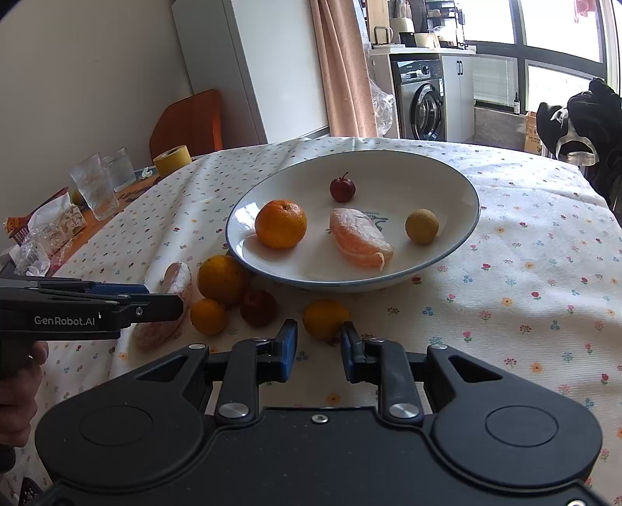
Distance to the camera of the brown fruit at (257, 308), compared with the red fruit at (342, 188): closer.
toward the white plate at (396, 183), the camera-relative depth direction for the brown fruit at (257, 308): farther
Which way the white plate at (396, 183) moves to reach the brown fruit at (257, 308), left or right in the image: left.
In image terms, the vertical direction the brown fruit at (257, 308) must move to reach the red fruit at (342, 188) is up.
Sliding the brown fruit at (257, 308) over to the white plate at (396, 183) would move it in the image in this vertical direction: up.
